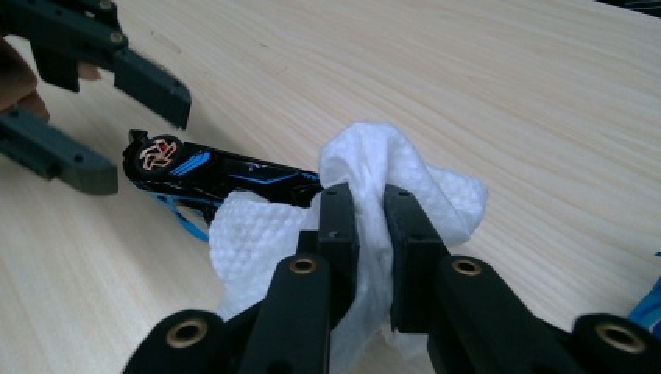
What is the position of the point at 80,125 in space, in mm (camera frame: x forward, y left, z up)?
(262, 194, 48)

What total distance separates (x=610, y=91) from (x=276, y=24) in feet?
0.943

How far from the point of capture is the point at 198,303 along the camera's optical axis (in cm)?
17.3

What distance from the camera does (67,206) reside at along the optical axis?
21.5cm

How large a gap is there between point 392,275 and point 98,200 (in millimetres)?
211

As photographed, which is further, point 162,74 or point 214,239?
point 162,74

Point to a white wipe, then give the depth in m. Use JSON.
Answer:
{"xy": [367, 194], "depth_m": 0.093}

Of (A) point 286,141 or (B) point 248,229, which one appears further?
(A) point 286,141

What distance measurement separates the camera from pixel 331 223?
7.8 centimetres

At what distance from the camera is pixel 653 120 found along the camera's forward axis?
0.745 feet

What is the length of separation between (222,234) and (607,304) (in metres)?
0.179

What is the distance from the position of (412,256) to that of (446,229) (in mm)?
35

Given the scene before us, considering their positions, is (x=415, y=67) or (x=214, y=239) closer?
(x=214, y=239)

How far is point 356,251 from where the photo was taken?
74mm

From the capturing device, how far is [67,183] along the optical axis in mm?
133

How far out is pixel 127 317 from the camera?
17.0 cm

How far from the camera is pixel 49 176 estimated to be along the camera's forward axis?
0.128 metres

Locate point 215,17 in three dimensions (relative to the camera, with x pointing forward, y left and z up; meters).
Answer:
(0.350, 0.118, 0.176)
